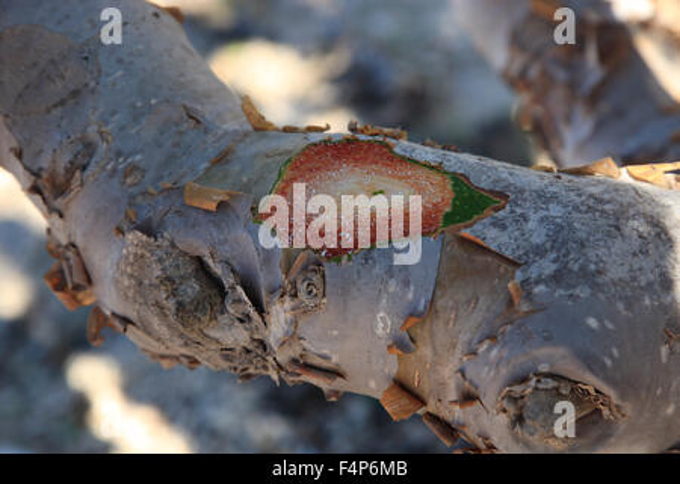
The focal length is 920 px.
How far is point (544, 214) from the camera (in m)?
0.198
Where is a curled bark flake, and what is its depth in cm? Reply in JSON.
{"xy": [70, 277], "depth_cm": 25.2}
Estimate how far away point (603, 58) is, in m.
0.291
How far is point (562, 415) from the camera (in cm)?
19.0
